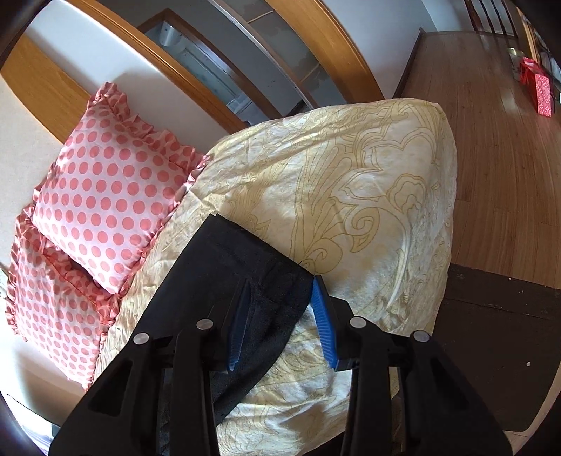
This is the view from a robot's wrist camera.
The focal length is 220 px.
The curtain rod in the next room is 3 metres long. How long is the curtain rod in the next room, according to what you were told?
3 metres
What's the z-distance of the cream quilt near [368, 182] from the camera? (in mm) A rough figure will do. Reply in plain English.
Roughly 144 mm from the viewpoint.
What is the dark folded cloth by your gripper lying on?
The bed with the patterned cover
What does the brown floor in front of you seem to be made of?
Wood, or wood-look planks
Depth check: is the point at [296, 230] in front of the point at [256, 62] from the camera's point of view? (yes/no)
yes
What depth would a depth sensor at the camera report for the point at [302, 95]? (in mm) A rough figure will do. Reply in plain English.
I'd estimate 1164 mm.
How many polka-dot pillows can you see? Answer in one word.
Two
